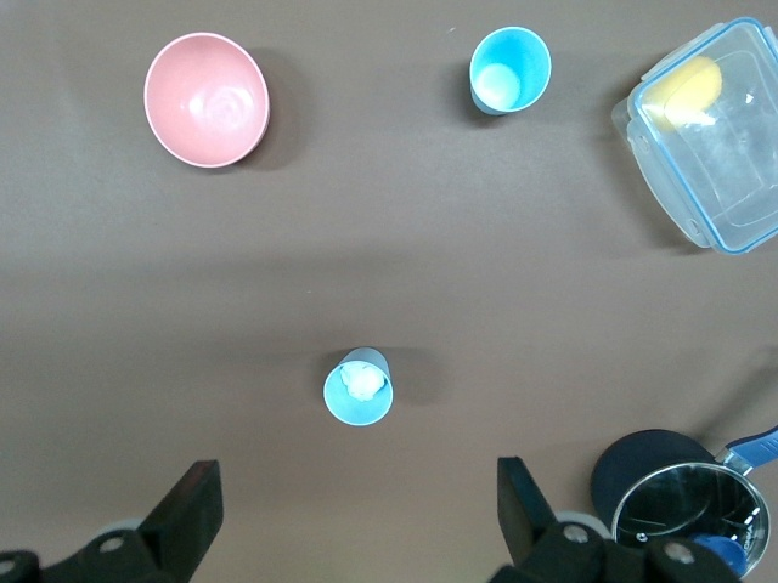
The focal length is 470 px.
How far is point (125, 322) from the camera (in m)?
0.60
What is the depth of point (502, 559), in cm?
63.9
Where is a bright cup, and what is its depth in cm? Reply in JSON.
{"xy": [512, 60], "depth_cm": 50.6}
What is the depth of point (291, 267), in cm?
57.6
